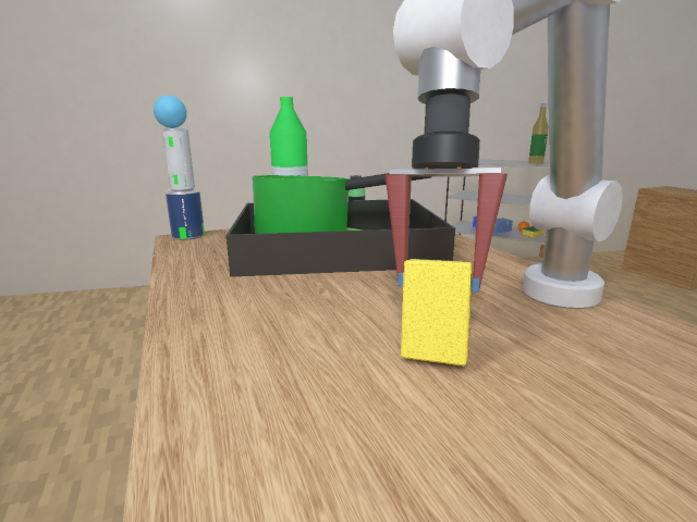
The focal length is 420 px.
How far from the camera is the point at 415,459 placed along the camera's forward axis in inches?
13.10

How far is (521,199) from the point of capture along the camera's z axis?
2.296 m

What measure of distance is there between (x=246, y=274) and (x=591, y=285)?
540mm

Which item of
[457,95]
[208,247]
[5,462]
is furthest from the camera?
[5,462]

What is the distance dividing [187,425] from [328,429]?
0.410 ft

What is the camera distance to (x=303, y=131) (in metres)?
0.980

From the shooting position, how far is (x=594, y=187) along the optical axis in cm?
55.4

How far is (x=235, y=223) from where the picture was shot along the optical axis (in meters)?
0.786

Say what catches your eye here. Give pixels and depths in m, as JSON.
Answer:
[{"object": "pot", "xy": [305, 201], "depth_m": 0.784}, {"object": "can", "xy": [179, 159], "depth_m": 0.905}, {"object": "ball", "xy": [170, 111], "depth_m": 0.872}]

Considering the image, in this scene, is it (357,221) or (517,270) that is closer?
(517,270)

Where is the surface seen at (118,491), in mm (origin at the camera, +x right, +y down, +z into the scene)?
(-786, 786, 1426)

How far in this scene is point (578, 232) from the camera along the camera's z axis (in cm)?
57.5

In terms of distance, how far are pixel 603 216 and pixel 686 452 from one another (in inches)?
12.58

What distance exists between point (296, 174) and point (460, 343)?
2.200 feet

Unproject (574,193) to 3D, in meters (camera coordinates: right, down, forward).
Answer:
(0.304, -0.092, 0.562)

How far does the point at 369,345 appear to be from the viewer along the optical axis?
0.503m

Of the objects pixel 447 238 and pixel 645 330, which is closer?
pixel 645 330

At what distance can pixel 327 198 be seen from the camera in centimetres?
79.9
